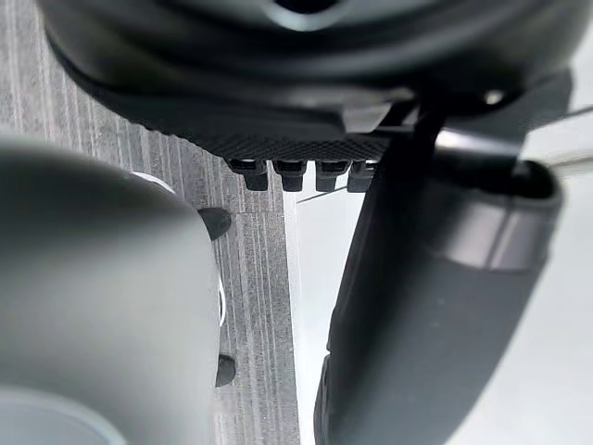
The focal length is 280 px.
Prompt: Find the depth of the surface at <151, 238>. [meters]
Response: 0.075 meters

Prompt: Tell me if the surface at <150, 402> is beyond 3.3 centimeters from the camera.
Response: yes

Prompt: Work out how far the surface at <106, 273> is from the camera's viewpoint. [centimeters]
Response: 6.2 centimeters

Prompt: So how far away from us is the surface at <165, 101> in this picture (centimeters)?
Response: 5.0 centimeters

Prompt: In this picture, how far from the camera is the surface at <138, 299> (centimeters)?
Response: 6.7 centimeters

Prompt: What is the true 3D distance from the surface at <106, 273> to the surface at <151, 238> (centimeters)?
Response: 1.6 centimeters

